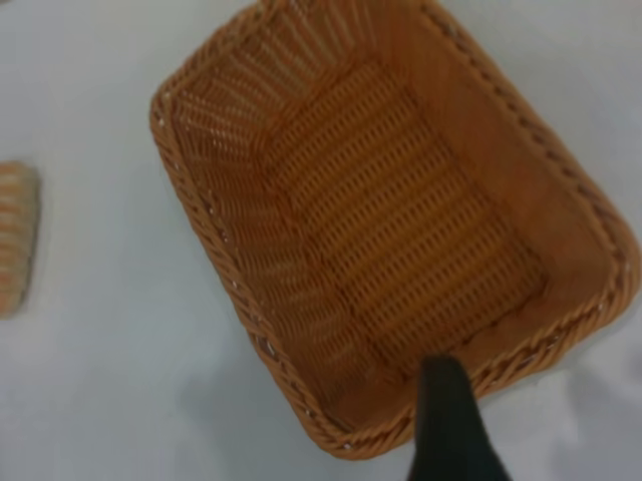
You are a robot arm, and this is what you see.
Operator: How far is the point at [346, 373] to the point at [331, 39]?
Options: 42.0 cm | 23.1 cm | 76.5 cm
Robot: 23.1 cm
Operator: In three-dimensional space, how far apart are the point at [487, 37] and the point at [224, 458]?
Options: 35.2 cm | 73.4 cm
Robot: 35.2 cm
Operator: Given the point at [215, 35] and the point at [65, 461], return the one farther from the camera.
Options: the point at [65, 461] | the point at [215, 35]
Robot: the point at [65, 461]
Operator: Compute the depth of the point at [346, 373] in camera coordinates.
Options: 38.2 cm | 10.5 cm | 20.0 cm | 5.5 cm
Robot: 38.2 cm
